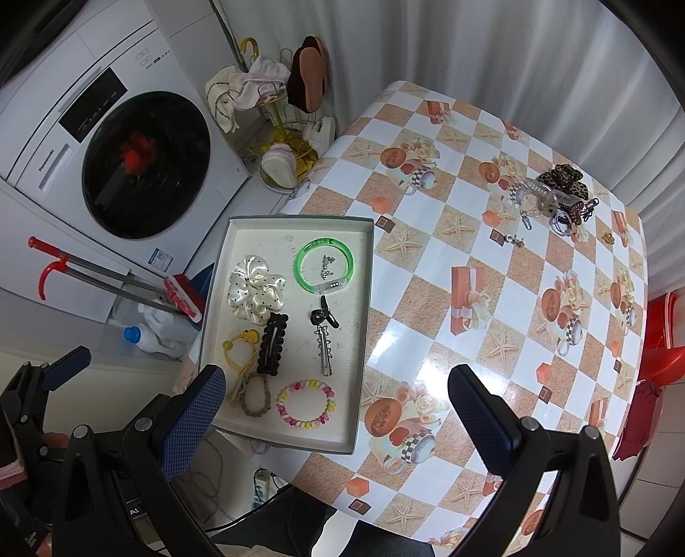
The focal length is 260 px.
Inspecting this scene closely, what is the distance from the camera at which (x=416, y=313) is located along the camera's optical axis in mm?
330

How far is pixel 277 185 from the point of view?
1.084 metres

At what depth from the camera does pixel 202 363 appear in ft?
1.023

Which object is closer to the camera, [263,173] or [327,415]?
[327,415]

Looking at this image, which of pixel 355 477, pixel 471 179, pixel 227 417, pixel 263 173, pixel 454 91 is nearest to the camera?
pixel 355 477

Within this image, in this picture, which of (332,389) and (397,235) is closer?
(332,389)

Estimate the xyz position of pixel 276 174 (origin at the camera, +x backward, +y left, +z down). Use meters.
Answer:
(-0.945, 0.232, -0.462)

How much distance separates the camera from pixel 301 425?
0.986ft

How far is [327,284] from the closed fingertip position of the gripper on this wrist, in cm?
20.9

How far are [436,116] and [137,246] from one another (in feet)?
3.180

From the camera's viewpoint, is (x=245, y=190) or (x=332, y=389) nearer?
(x=332, y=389)

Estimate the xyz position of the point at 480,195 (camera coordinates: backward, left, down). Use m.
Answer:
(-0.365, -0.238, -0.159)

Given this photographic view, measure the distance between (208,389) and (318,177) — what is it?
15.10 inches

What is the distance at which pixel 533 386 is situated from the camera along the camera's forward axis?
10.96 inches

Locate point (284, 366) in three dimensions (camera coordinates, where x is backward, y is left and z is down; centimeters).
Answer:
(-32.4, 6.6, 9.5)

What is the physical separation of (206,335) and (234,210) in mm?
924

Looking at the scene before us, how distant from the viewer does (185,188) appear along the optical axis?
0.792 metres

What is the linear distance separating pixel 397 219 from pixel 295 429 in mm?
321

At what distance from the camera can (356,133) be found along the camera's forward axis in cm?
42.2

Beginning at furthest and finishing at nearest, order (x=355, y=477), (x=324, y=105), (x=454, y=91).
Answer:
(x=324, y=105) → (x=454, y=91) → (x=355, y=477)

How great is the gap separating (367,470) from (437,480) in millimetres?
97

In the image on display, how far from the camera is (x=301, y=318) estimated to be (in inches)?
13.32

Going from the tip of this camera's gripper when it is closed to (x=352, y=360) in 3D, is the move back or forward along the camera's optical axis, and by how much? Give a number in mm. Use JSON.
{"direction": "forward", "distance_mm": 190}

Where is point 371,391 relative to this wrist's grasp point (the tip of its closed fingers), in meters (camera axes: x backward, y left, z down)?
(-0.181, -0.043, 0.087)

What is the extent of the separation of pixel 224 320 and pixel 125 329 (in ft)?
2.270

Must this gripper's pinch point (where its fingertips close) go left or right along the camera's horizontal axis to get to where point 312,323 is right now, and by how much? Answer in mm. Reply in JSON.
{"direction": "left", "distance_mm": 30}

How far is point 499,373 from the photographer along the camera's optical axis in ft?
0.961
